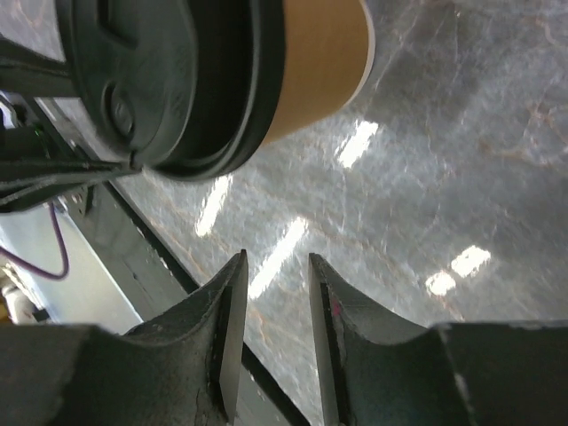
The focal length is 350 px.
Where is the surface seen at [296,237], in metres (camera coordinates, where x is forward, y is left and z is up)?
(0.219, -0.009, -0.015)

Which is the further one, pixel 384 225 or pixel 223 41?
pixel 384 225

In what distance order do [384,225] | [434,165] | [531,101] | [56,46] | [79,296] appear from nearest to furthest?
1. [531,101]
2. [434,165]
3. [384,225]
4. [56,46]
5. [79,296]

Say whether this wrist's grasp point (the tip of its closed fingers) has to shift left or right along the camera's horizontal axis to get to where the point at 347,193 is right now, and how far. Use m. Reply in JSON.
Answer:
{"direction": "right", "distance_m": 0.037}

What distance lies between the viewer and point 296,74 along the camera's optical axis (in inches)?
4.00

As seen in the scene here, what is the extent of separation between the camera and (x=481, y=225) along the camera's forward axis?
0.149m

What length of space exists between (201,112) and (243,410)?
322 mm

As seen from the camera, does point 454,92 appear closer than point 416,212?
Yes

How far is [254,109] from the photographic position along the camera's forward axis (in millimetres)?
88

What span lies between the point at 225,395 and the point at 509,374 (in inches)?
2.92

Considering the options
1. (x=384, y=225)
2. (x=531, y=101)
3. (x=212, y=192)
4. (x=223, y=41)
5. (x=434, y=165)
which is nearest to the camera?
(x=223, y=41)

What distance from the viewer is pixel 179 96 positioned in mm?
86

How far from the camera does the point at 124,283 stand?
1.343ft

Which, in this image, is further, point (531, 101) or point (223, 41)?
point (531, 101)

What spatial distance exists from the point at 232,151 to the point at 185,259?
23.5 centimetres

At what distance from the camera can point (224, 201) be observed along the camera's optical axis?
0.827ft

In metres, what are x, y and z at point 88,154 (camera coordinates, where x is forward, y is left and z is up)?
(0.376, 0.212, 0.064)

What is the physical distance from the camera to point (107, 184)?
1.222 feet

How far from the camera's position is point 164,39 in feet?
0.275

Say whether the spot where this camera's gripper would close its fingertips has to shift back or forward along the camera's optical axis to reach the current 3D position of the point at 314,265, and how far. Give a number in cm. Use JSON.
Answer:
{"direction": "back", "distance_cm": 2.1}

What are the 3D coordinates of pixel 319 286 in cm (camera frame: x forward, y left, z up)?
(10.7, -1.2, -2.2)

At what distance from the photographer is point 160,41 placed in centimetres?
8.5

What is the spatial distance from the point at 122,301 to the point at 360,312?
16.73 inches

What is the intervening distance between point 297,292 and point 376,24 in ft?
0.533

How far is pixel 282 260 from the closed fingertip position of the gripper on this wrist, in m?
0.085

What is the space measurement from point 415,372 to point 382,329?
0.032 metres

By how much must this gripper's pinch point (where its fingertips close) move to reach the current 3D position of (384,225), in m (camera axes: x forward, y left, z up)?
(0.029, -0.054, 0.015)
